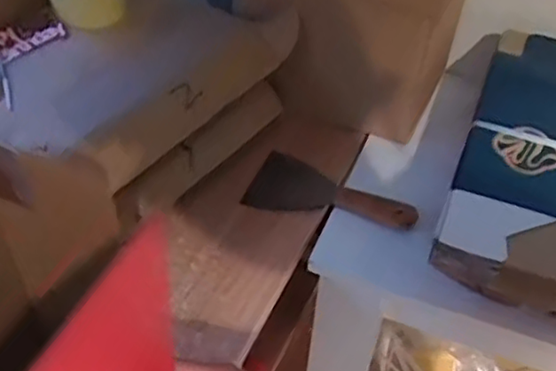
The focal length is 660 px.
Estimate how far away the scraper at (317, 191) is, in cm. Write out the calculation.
Opposite edges: (248, 186), (418, 214)
Actual size ≈ 20.2 cm
Size in pixels = √((418 - 248)² + (214 - 186)²) = 172 px
Distance = focal length × actual size / size in pixels = 660 × 20.2 / 172 = 77.5 cm
